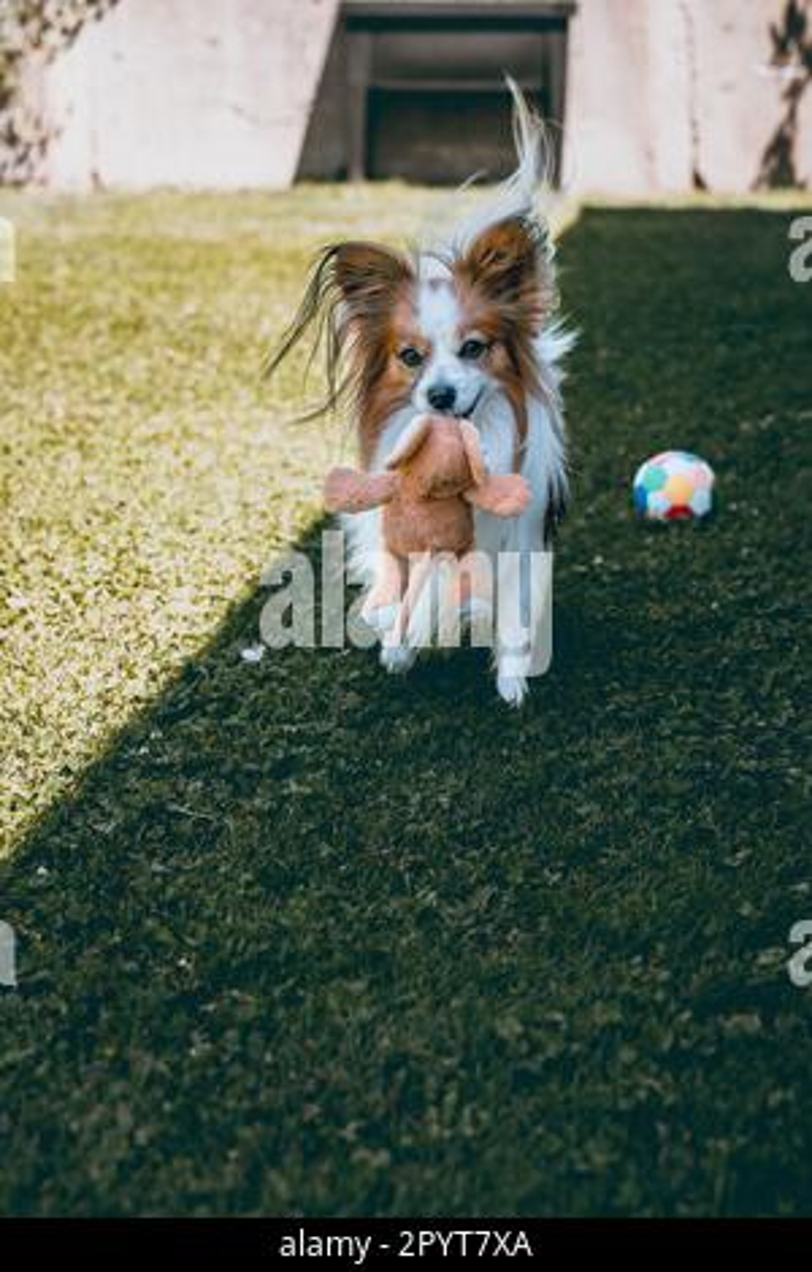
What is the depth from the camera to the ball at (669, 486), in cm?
513.3
